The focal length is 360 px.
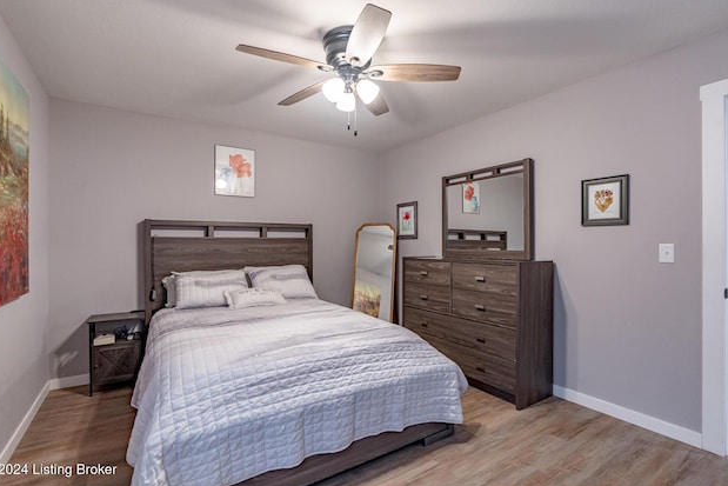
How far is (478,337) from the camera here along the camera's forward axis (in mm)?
3051

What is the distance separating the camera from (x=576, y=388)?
282 centimetres

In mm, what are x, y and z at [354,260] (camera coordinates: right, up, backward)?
(-122, -224, -4602)

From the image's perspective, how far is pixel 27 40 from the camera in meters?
2.15

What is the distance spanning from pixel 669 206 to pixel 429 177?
224cm

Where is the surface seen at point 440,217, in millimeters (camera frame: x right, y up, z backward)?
(841, 286, -3990)

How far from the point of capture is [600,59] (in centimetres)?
242

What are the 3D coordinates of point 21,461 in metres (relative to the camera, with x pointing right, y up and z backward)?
(-1.94, -1.24, -2.04)

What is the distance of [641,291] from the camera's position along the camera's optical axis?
2446 millimetres

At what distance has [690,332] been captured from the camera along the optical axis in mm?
2232

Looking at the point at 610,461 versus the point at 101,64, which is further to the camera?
the point at 101,64

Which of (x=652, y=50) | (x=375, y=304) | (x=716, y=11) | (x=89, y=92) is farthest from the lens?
(x=375, y=304)

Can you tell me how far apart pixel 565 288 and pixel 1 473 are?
3750 mm

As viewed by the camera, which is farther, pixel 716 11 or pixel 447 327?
pixel 447 327

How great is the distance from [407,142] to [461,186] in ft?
3.51

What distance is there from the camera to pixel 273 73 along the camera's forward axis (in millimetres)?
2588

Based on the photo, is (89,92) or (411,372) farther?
(89,92)

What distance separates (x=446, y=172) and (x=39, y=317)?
12.5ft

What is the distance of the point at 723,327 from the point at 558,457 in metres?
1.20

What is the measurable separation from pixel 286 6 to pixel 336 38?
32 centimetres

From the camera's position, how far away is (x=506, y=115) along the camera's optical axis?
10.8 feet

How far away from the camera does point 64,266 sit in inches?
121

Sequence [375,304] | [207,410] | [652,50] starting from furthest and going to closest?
[375,304], [652,50], [207,410]
